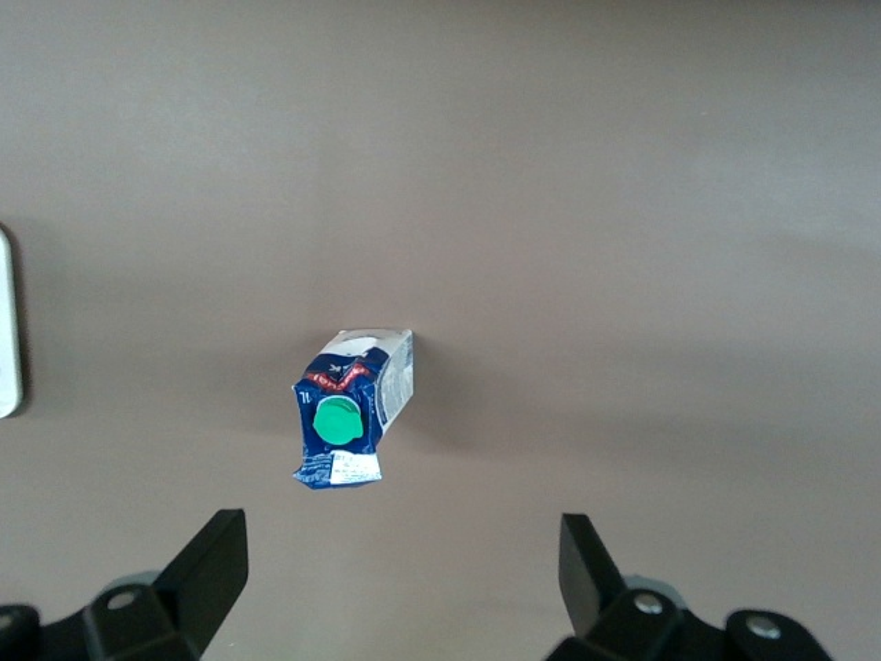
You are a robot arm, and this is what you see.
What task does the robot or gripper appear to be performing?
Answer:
Possibly reaching to pick up a carton
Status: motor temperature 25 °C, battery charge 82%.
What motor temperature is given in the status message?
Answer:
The motor temperature is given as 25 °C.
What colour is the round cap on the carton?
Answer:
Green
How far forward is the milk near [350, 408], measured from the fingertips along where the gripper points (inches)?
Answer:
7.6 inches
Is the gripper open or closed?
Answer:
The gripper is open.
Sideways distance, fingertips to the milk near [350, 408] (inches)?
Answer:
Left: 2.0 inches
